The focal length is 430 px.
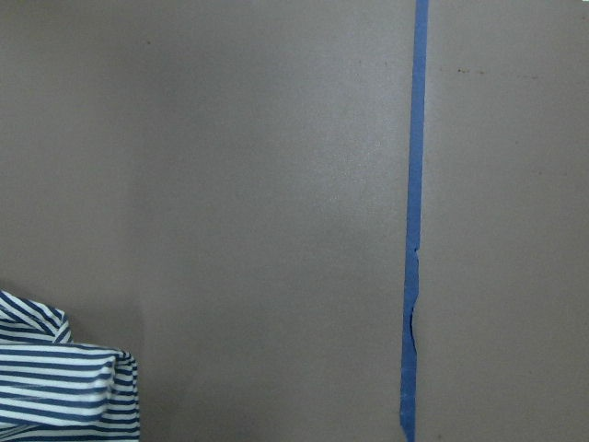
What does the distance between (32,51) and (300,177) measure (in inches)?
9.30

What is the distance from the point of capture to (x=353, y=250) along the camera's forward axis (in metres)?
0.302

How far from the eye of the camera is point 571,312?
0.965 ft

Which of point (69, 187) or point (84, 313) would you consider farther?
point (69, 187)

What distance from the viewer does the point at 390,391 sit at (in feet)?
0.917

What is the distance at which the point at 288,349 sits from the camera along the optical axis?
28.5 cm

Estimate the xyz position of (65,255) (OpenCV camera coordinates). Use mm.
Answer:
(-160, 25, 297)

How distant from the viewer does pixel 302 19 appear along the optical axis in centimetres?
34.7

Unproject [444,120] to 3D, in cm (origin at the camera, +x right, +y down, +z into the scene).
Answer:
(11.4, -7.7, 32.8)

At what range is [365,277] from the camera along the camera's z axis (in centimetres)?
29.8

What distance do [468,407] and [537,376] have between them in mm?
52

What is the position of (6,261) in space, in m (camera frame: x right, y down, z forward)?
(-0.201, 0.029, 0.295)

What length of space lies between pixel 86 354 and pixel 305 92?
0.779ft

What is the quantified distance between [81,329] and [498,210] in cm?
30.4

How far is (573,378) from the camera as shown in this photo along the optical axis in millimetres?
284

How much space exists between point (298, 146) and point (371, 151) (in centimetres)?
5.5

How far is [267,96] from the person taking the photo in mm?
330

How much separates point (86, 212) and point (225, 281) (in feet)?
0.366

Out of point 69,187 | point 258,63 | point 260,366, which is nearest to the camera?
point 260,366

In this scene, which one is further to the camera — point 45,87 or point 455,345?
point 45,87

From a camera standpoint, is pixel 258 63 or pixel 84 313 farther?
pixel 258 63

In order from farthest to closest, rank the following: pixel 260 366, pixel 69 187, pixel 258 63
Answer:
pixel 258 63
pixel 69 187
pixel 260 366

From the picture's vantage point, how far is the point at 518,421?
27.6cm
